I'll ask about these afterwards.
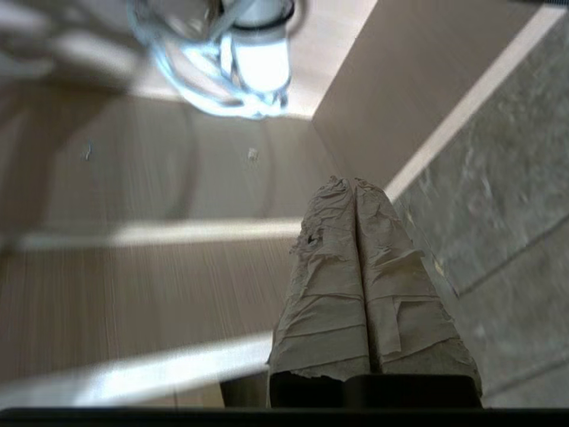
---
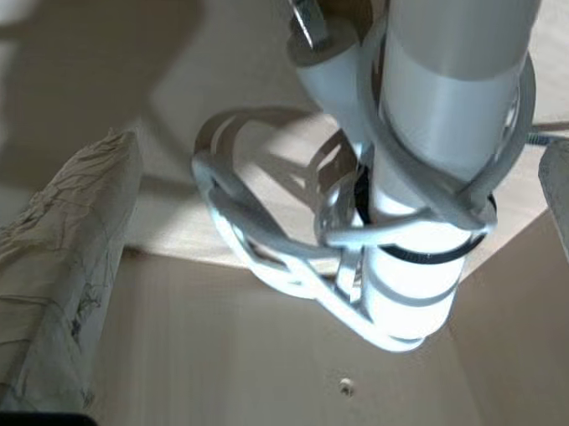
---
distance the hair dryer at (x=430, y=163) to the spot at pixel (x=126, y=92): 10 cm
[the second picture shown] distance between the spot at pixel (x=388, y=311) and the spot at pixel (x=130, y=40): 12 cm
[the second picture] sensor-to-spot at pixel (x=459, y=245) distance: 16 cm
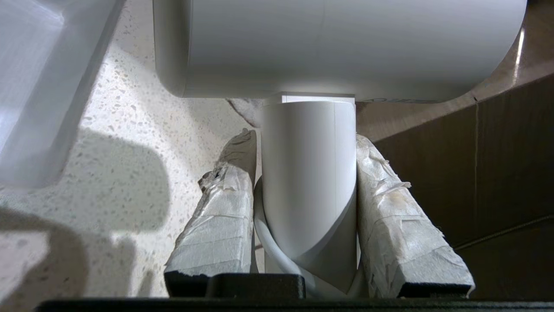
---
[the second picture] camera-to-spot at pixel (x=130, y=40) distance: 16 cm
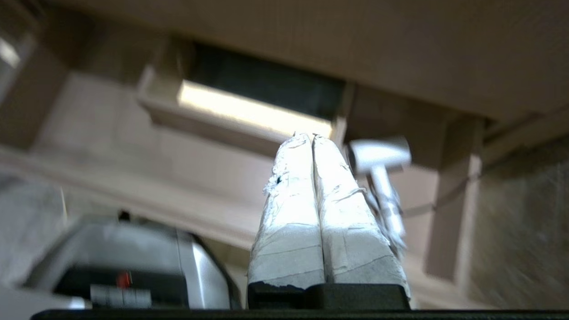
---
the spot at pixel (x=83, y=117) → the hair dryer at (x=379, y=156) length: 66 cm
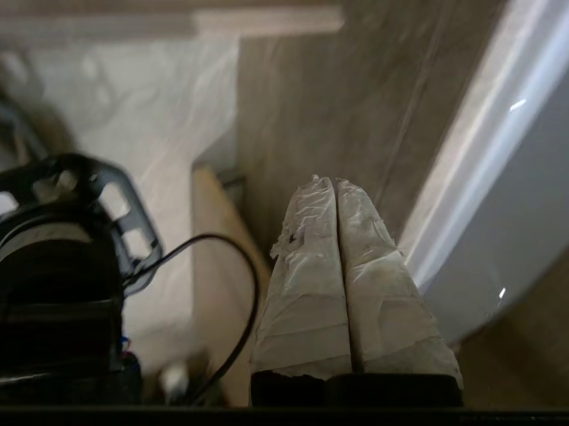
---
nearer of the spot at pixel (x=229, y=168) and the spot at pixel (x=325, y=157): the spot at pixel (x=325, y=157)
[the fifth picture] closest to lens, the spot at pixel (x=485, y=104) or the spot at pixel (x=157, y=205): the spot at pixel (x=485, y=104)
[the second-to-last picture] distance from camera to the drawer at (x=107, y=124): 65 cm
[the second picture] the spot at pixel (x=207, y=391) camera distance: 22 cm
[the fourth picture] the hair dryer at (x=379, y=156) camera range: 59 cm
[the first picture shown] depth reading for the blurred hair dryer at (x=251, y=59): 23 cm
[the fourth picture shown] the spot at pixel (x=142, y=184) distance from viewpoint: 62 cm
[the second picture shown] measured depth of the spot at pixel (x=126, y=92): 18 cm
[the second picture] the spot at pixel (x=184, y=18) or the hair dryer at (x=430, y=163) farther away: the spot at pixel (x=184, y=18)
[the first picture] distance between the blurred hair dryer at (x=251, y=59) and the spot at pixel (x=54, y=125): 14 cm
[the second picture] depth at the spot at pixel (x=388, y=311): 18 cm
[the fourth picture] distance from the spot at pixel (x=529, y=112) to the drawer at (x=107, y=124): 82 cm
